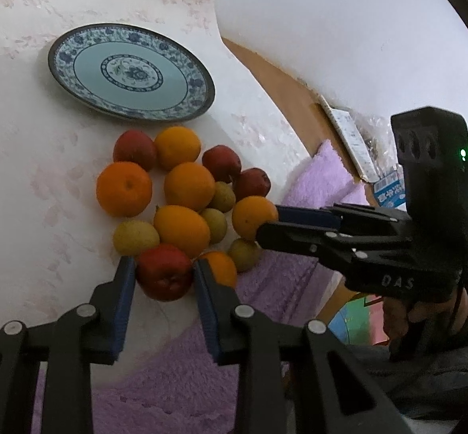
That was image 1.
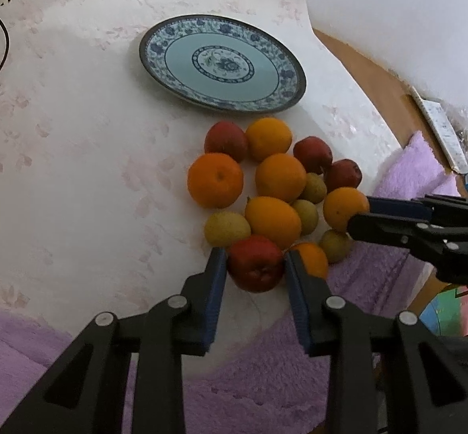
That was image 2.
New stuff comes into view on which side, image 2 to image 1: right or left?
right

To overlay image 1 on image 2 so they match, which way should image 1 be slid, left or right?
right

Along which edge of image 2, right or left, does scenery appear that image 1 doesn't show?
left

